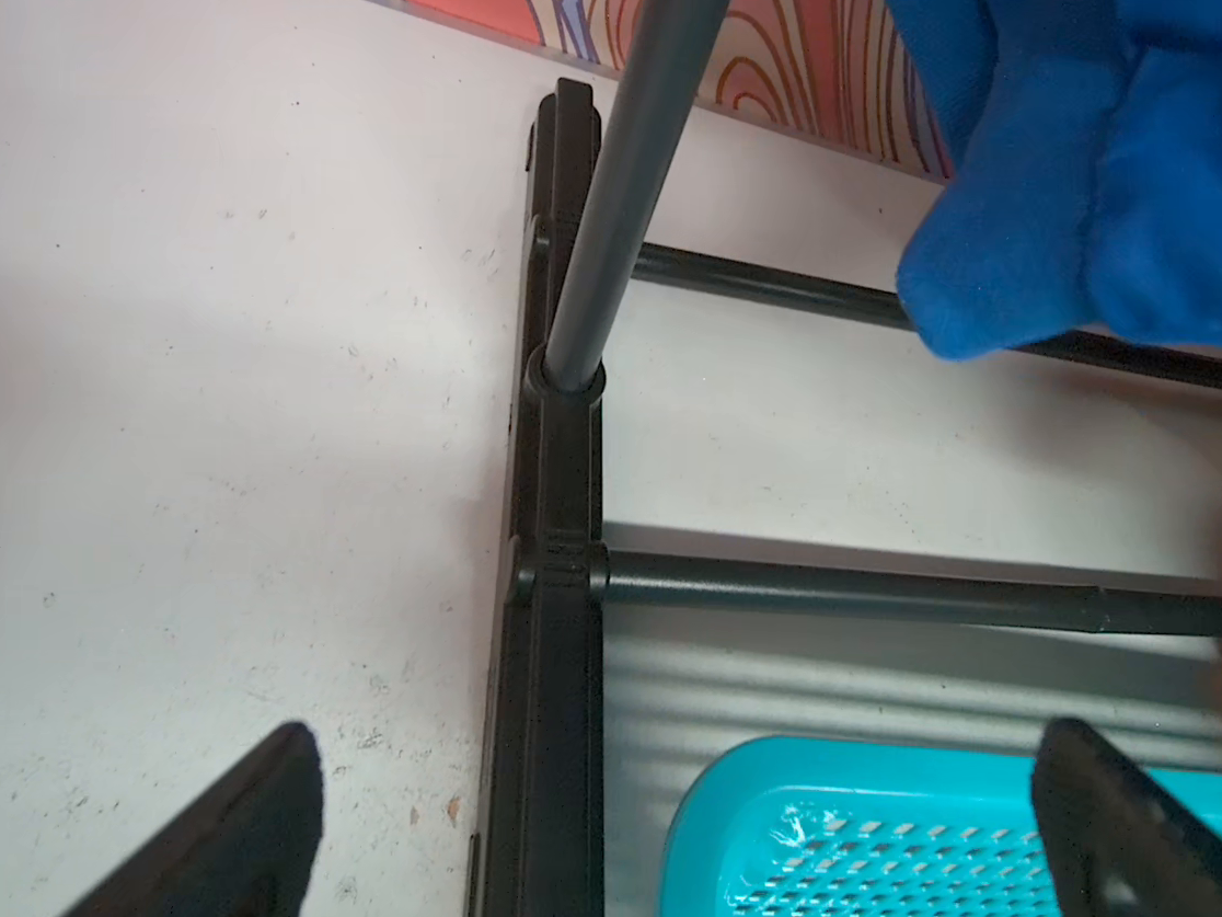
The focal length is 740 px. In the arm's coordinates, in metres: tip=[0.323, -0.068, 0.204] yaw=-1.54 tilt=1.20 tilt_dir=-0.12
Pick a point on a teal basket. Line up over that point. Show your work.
Teal basket: pixel (929, 877)
Going straight down, the gripper lands at: (476, 908)
Error right in the picture ≈ 0.135 m
Error up in the picture ≈ 0.008 m
Picture right, in the arm's axes = (cos(yaw), sin(yaw)) = (cos(-1.54), sin(-1.54)) = (0.031, -1.000)
Picture up, in the arm's axes = (-sin(yaw), cos(yaw)) = (1.000, 0.031)
Move = error right · picture right + error up · picture up = 0.135 · (0.031, -1.000) + 0.008 · (1.000, 0.031) = (0.012, -0.135) m
New position = tip + move = (0.323, -0.068) + (0.012, -0.135) = (0.335, -0.203) m
Length of the move = √(0.012² + (-0.135)²) = 0.136 m
Lined up already (within 0.02 m)? 0.136 ≥ 0.02, so no
